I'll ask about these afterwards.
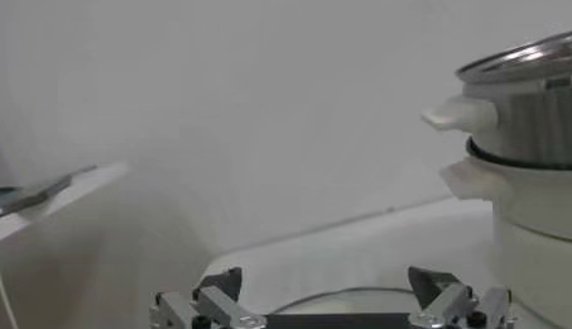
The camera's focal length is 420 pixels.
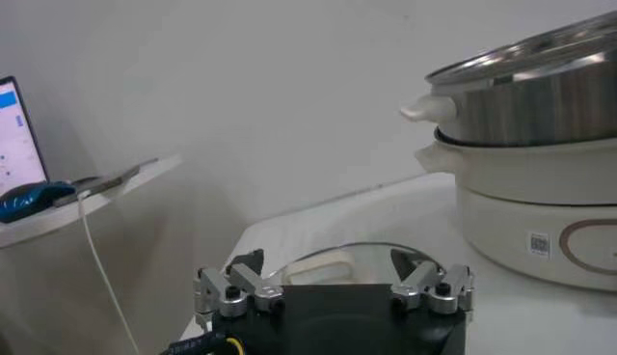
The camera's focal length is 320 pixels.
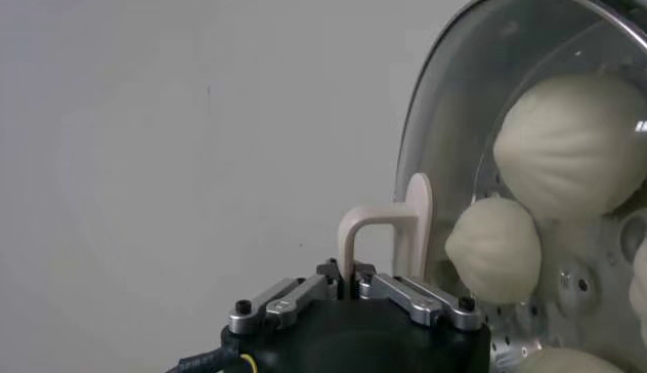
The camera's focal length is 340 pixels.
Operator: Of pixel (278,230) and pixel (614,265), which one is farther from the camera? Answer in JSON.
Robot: {"estimate": "pixel (278,230)"}
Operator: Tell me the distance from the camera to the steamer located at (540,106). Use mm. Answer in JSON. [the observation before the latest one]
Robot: {"estimate_mm": 246}
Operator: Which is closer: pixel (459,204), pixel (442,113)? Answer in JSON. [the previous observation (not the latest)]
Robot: {"estimate": "pixel (442,113)"}
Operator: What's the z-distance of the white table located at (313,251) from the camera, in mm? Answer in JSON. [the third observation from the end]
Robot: {"estimate_mm": 631}
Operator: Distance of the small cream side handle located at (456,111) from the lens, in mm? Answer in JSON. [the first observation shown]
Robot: {"estimate_mm": 331}
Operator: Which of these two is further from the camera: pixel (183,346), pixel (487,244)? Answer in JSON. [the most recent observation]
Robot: {"estimate": "pixel (183,346)"}
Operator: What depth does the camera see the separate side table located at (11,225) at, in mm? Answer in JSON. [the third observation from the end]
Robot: {"estimate_mm": 390}
